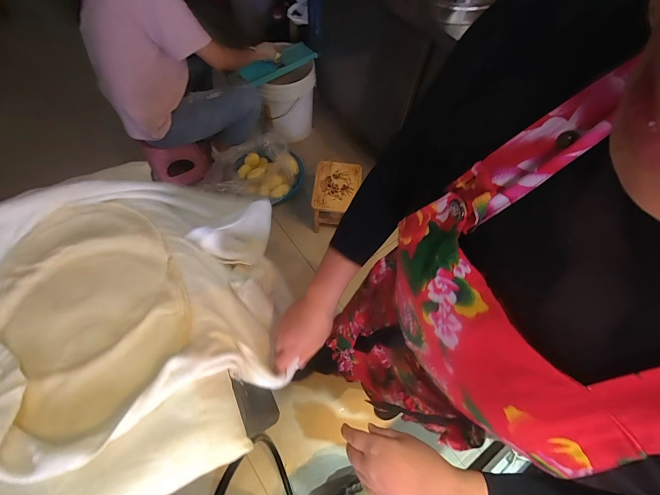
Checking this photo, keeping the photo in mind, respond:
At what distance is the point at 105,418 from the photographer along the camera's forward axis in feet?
1.281

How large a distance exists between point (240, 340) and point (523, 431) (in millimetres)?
374

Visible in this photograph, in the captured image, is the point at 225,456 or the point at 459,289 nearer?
the point at 459,289

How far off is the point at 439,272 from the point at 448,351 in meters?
0.073

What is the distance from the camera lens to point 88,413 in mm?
397

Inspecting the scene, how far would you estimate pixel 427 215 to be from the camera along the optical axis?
0.844ft

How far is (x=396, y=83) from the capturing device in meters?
1.757

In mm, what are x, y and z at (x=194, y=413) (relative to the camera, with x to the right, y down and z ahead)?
(-167, 205, 393)

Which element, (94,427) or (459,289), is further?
(94,427)

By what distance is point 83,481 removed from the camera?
1.167ft

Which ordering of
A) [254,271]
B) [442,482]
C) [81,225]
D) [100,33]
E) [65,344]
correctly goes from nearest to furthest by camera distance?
1. [442,482]
2. [65,344]
3. [81,225]
4. [254,271]
5. [100,33]

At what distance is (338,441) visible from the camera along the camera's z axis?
115.9cm

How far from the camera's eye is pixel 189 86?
4.291 ft

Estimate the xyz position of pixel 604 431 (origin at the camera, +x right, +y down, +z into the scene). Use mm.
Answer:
(159, 106, 184)

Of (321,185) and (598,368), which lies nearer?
(598,368)

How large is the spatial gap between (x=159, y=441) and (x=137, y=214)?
0.341 meters

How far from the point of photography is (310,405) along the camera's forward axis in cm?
120.1

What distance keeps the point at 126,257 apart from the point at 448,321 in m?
0.471

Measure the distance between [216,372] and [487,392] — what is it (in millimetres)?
337

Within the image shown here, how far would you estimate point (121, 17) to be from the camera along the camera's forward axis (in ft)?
3.357

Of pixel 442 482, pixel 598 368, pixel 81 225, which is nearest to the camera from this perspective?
pixel 598 368

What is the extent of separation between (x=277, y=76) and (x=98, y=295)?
4.434ft

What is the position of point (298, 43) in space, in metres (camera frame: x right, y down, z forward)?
(-0.158, -1.030, 1.604)
